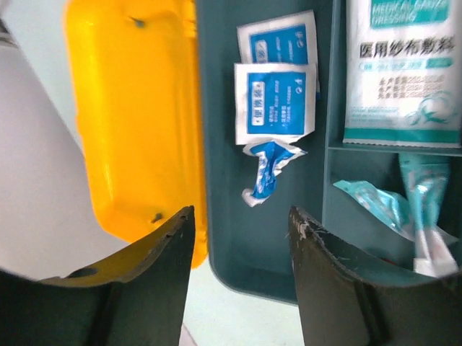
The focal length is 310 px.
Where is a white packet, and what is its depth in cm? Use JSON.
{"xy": [274, 86], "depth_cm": 19.0}
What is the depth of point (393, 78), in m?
0.17
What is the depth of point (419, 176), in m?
0.17
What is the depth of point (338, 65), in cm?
17.5
